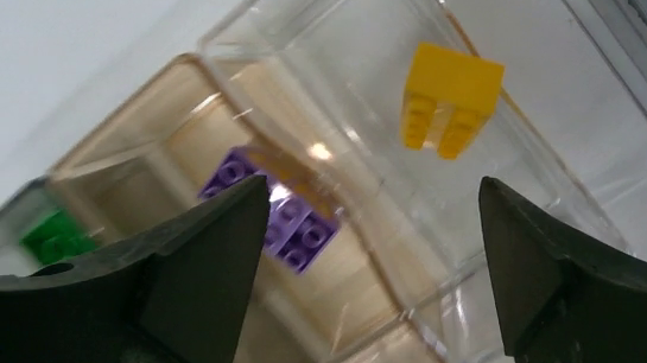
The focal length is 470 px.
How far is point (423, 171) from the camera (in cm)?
23.1
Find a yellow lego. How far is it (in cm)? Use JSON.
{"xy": [452, 89], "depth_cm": 16.0}
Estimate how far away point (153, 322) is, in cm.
7.9
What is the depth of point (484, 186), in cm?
14.0
